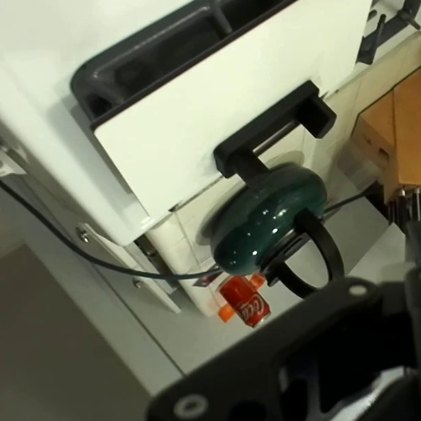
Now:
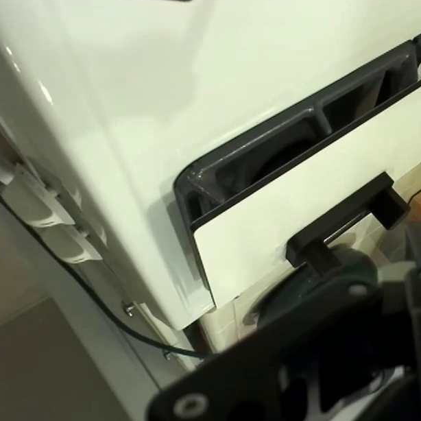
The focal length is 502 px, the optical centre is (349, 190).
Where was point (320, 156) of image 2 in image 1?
[228, 54]
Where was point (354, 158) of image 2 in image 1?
[268, 62]
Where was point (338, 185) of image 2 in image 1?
[257, 91]
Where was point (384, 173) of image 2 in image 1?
[309, 81]
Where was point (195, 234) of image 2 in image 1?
[96, 133]
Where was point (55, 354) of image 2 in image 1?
[38, 296]
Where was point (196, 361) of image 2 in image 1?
[162, 286]
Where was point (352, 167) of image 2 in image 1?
[269, 72]
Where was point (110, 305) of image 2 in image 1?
[67, 234]
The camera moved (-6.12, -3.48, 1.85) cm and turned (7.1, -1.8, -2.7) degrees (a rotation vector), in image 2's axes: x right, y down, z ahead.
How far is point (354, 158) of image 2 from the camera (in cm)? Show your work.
In image 1: (268, 62)
Lens distortion: small
Corrected for the turn = (268, 62) rotated by (-7.1, 1.8, 2.7) degrees = (290, 124)
Disparity in x = 290 - 354 = -64 px
Pixels from centre = 290 - 349 = -59 px
Depth = (focal length · move right - pixels from centre · move ahead) / disparity = (502 · (-6.12) - (-59) · 1.85) / (-64) = (-3072.24 - (-109.15)) / (-64) = -2963.09 / (-64) = 46.3 cm
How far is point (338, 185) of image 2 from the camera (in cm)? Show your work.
In image 1: (257, 91)
Lens distortion: small
Corrected for the turn = (257, 91) rotated by (-7.1, 1.8, 2.7) degrees = (278, 151)
Disparity in x = 278 - 338 = -60 px
Pixels from centre = 278 - 349 = -71 px
Depth = (focal length · move right - pixels from centre · move ahead) / disparity = (502 · (-6.12) - (-71) · 1.85) / (-60) = (-3072.24 - (-131.35)) / (-60) = -2940.89 / (-60) = 49.0 cm
